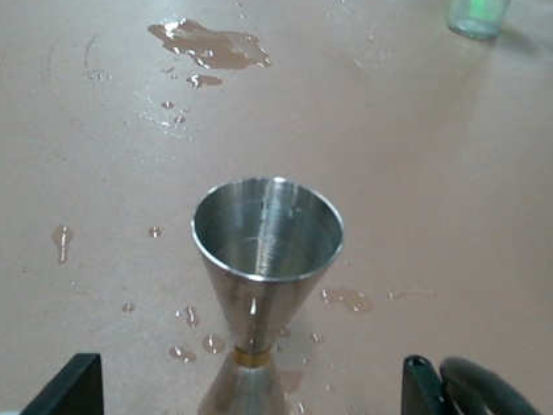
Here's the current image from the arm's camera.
(1) Depth to the spot at pixel (x=541, y=265), please.
A. 22.5 inches
B. 13.1 inches
C. 38.7 inches
Solution: B
(2) how far apart the spot at pixel (x=361, y=103) and the spot at pixel (x=133, y=13)
A. 12.4 inches
B. 23.5 inches
C. 3.5 inches
D. 6.6 inches
Solution: A
(3) Does the spot at pixel (x=544, y=183) fall at a range of less than 40 inches from the camera?
A. No
B. Yes
Solution: B
(4) Looking at this photo, would you say the spot at pixel (x=348, y=380) is nearer to the camera than the spot at pixel (x=269, y=73)?
A. Yes
B. No
Solution: A
(5) Tell me how far into the scene the spot at pixel (x=361, y=103) sits, measured from the camera.
A. 19.2 inches
B. 10.5 inches
C. 5.8 inches
Solution: A
(6) Work out how far the spot at pixel (x=133, y=13) is from the camera's viewpoint.
A. 24.2 inches
B. 17.1 inches
C. 12.2 inches
Solution: A
